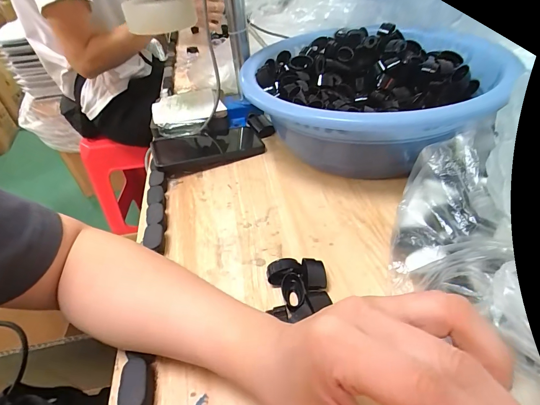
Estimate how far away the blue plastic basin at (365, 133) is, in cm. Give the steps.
Endpoints: (241, 67), (523, 73)
Real span ~ 42.5 cm
Span in the image = sqrt((523 - 241)**2 + (73 - 67)**2) = 282 px
Focal length ~ 320 px
Distance from the camera = focal length * real span / span in the image = 320 * 42.5 / 282 = 48.2 cm
